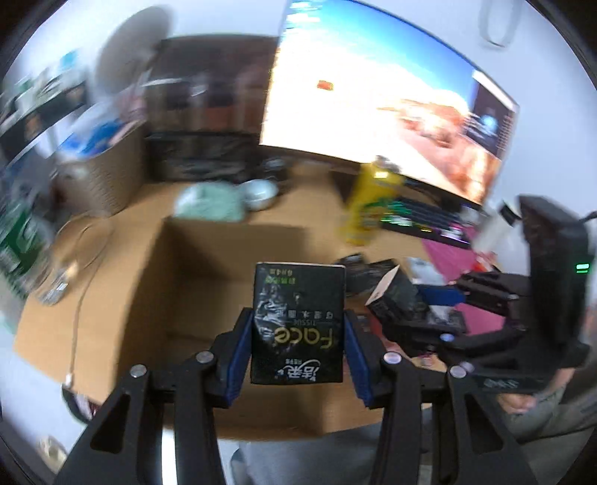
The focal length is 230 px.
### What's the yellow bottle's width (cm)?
6.6 centimeters

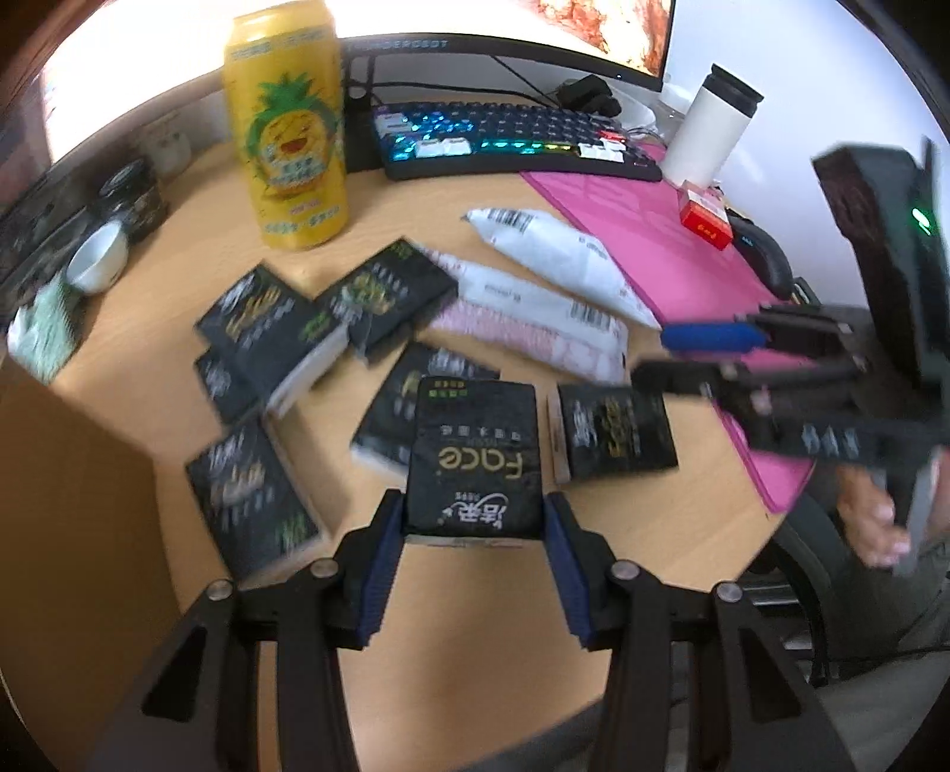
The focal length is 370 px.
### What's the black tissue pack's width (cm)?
4.4 centimeters

